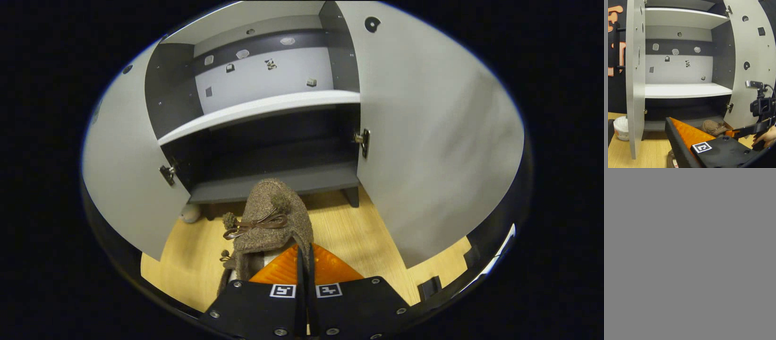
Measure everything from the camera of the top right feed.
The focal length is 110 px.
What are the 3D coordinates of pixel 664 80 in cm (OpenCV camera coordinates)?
(-20.1, -2.5, 77.7)

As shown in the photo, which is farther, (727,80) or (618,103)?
(618,103)

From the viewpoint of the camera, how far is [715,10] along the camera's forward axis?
25.93 inches

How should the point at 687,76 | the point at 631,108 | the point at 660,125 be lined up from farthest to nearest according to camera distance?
the point at 687,76 > the point at 660,125 > the point at 631,108

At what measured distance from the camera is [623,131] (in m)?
0.45

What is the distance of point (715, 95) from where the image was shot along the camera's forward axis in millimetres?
584

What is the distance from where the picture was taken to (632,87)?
0.20 metres

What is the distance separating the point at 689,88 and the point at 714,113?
0.964 feet

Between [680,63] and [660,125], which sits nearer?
[660,125]

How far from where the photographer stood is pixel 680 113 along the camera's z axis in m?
0.72

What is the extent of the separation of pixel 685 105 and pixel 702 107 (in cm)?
13.3

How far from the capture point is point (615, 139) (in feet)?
1.56

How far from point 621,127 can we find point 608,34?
0.86 metres

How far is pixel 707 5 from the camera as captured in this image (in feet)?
2.16

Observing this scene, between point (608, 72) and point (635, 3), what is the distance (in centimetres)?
82.5

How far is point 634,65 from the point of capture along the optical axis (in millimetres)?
205

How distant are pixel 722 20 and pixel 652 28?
503 mm

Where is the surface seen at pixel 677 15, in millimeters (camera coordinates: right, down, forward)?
(-40, -432, 514)

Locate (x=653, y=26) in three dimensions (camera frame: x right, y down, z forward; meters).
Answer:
(-0.237, -0.461, 0.646)

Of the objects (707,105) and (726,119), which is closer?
(726,119)

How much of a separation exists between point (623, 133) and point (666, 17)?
0.80 m

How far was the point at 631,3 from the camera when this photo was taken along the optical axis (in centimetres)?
15.6

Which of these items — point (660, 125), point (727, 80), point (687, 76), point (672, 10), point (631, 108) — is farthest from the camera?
point (687, 76)
